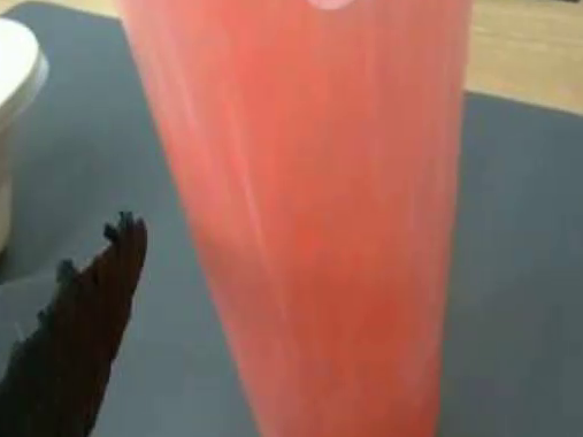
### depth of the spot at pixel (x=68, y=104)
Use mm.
341 mm

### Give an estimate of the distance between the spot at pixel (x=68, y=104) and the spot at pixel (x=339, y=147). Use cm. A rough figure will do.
28 cm

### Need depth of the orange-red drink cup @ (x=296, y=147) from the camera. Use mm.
97 mm

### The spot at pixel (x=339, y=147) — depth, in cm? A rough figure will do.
10 cm

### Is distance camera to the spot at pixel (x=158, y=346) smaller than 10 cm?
No

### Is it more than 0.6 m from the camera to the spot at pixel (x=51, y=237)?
No

